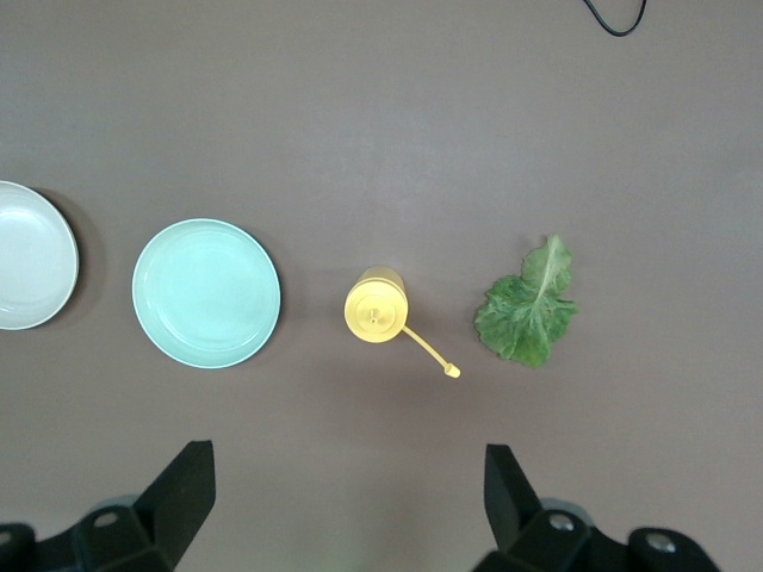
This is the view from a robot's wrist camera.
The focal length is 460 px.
[INFO] less depth (the yellow squeeze bottle at (376, 304) vs the beige plate at (31, 272)): the yellow squeeze bottle
[INFO] the mint-green plate at (204, 292) breadth: 19.9 cm
[INFO] the lettuce leaf at (527, 306) est. width: 10.7 cm
[INFO] the mint-green plate at (204, 292) distance from lens: 61.9 cm
